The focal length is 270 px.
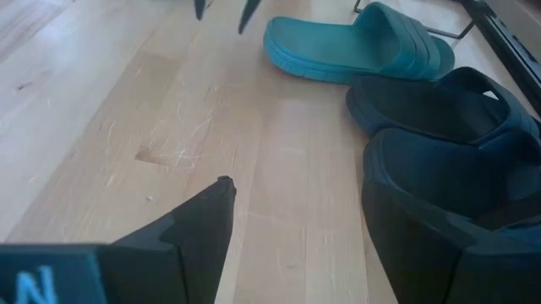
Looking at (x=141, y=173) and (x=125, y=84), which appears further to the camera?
(x=125, y=84)

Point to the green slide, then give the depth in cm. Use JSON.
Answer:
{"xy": [355, 46], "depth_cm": 33.7}

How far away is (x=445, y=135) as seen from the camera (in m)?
0.276

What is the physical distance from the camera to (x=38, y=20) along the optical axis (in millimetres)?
286

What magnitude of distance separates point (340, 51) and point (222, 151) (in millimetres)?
192

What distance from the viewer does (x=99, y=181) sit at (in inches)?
7.88

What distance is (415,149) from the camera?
0.252m

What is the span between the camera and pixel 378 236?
9.3 cm

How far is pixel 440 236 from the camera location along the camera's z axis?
6.2cm

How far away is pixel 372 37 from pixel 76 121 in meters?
0.344

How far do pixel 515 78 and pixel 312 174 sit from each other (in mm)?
417

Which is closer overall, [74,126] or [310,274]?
[310,274]

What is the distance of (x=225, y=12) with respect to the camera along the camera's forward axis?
14.53 inches

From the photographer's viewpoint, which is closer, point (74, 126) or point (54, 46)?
point (74, 126)

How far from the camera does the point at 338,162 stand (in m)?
0.259

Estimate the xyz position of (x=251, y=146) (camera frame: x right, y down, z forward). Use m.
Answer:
(-0.016, -0.005, 0.248)

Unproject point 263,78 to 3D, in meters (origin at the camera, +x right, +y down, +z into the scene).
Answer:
(-0.007, -0.083, 0.307)

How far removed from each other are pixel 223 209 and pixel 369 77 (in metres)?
0.274
